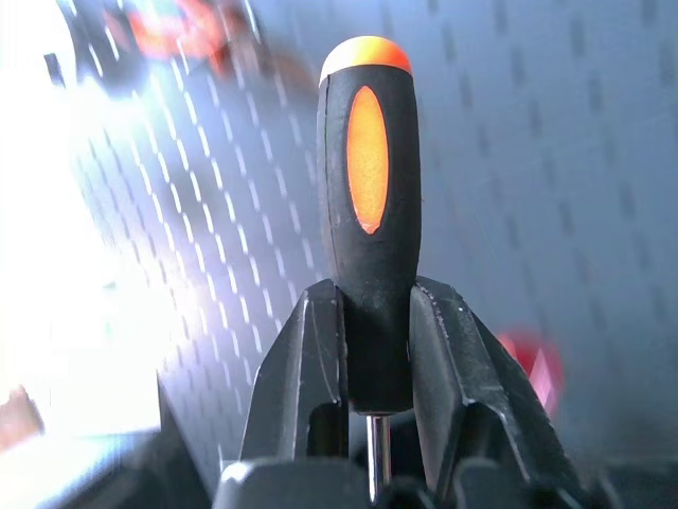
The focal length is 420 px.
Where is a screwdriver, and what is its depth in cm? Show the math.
Position in the image: (367, 202)
Endpoints: (329, 268), (416, 266)
Span in pixels = sqrt((416 - 329)^2 + (268 - 266)^2) = 87 px
True span: about 2.0 cm
Depth = focal length * true span / span in pixels = 420 * 2.0 / 87 = 9.7 cm
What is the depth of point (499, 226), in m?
0.21
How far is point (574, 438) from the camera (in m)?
0.22
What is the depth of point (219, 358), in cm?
34.5
